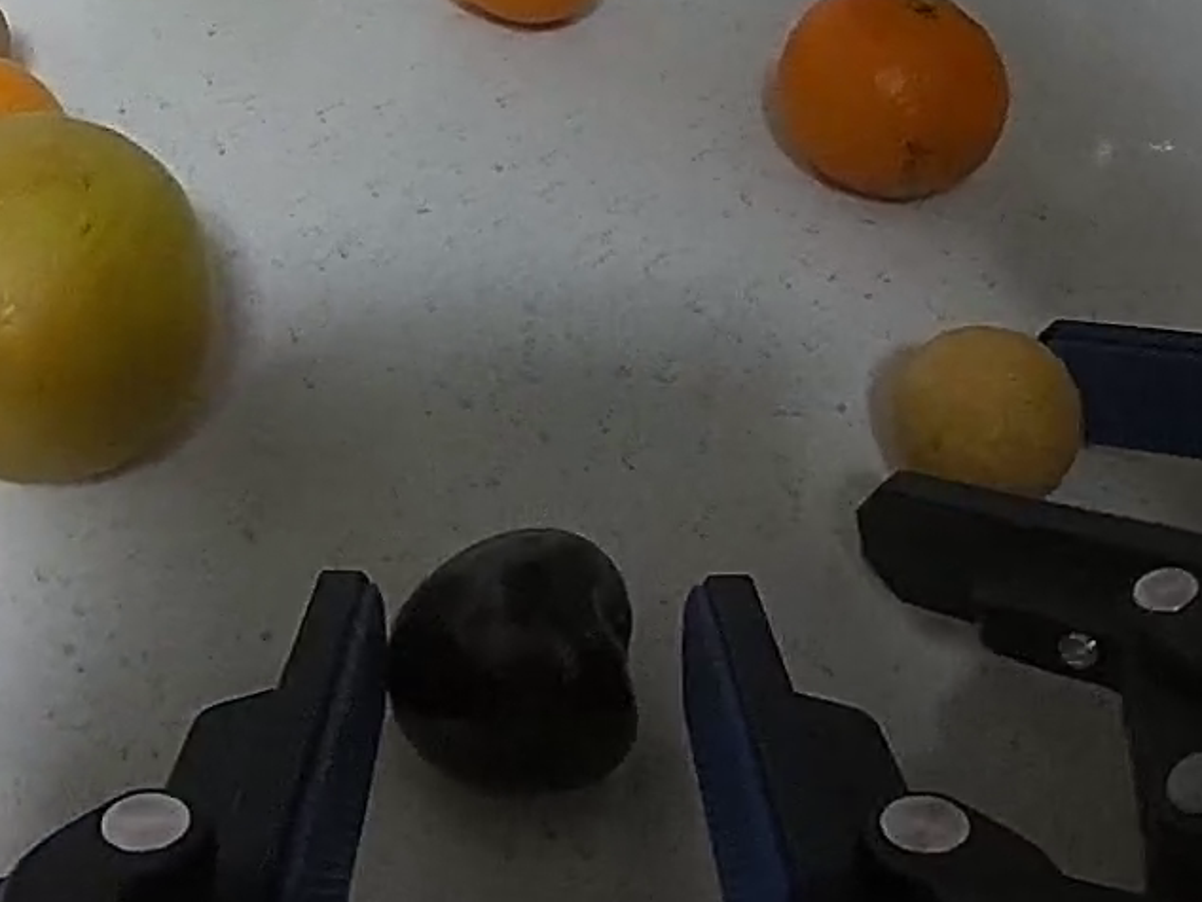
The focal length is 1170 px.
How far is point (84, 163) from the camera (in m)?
0.136
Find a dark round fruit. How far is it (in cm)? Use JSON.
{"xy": [509, 652], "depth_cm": 11.8}
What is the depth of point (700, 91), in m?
0.225
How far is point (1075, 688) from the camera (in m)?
0.141
